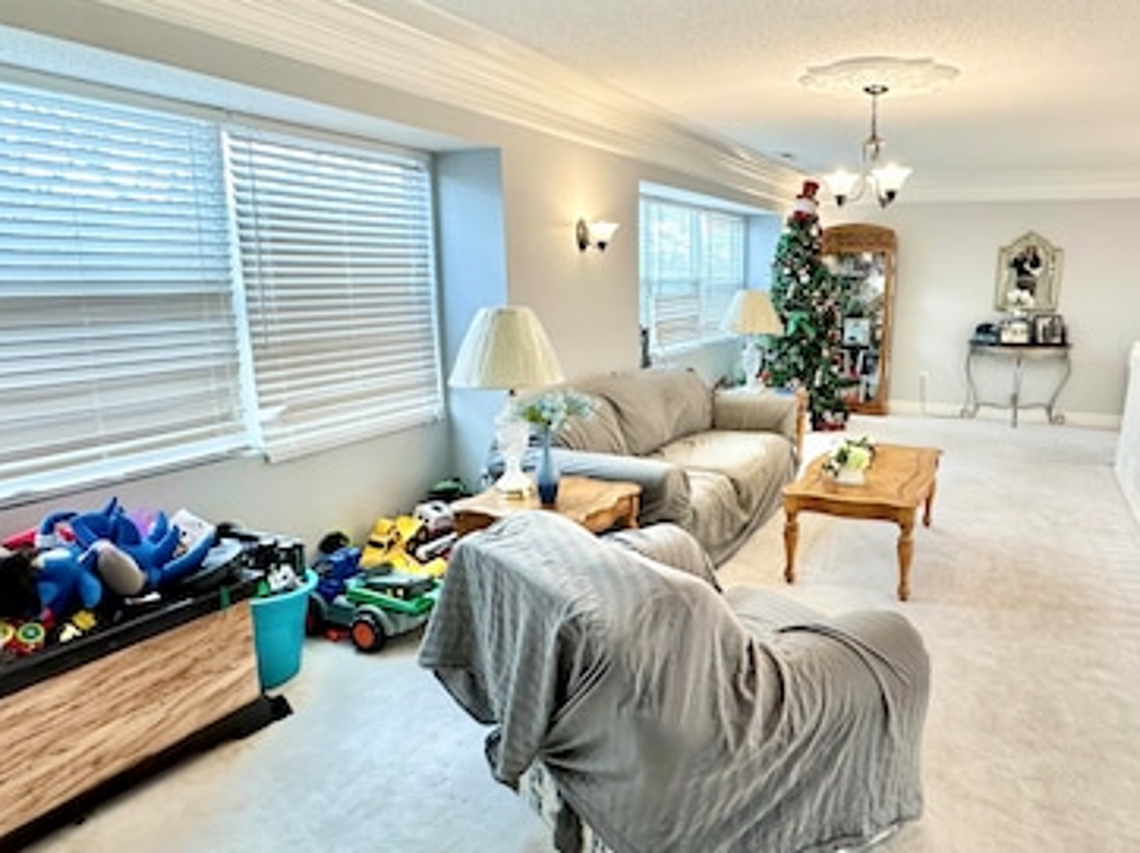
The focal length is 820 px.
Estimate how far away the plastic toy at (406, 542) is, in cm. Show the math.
Edges: (362, 547), (449, 547)
Physical span ≈ 39.0 cm
Apparent span = 449 - 362 = 87 px
Distance from the camera = focal length * physical span / apparent span = 820 * 39.0 / 87 = 367.6 cm
